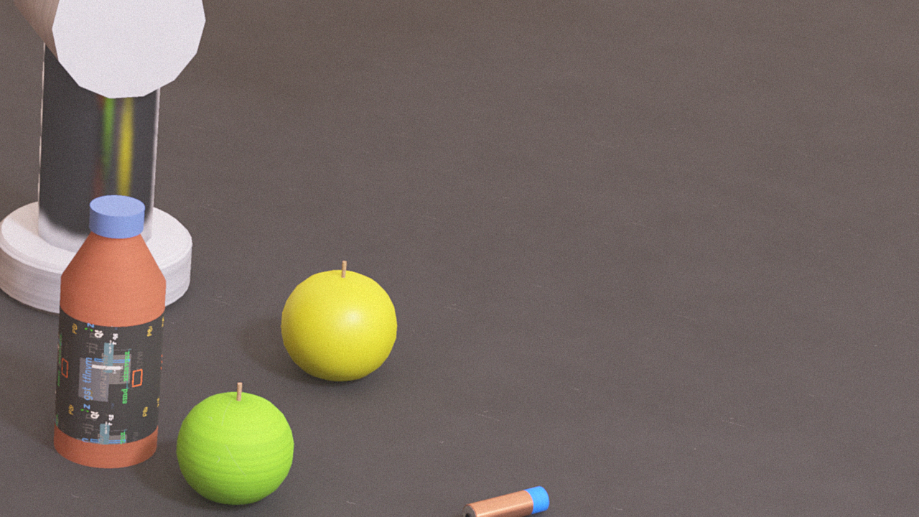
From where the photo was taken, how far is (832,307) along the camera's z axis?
1904mm

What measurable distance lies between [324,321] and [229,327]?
113 mm

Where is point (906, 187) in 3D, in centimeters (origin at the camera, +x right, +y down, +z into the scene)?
(33.4, -5.3, 212.1)

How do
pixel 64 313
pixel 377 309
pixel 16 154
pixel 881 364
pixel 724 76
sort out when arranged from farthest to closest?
pixel 724 76
pixel 16 154
pixel 881 364
pixel 377 309
pixel 64 313

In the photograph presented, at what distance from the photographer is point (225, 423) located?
5.071 feet

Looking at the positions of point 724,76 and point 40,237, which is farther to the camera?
point 724,76

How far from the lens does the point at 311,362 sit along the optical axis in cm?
170.4

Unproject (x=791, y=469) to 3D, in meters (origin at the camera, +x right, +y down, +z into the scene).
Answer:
(0.197, 0.125, 1.680)

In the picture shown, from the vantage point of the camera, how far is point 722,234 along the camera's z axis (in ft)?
6.573

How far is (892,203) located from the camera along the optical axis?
2.089 meters

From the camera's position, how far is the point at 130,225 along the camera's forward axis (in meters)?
1.560

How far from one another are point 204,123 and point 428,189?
7.54 inches

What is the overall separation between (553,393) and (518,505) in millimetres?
170

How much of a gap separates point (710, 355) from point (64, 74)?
0.446m

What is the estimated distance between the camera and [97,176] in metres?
1.762

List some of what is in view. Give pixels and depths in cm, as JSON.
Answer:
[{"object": "bottle", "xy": [110, 342], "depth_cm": 156.9}]

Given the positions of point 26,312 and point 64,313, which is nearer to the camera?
point 64,313

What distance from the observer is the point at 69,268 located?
1.577 meters
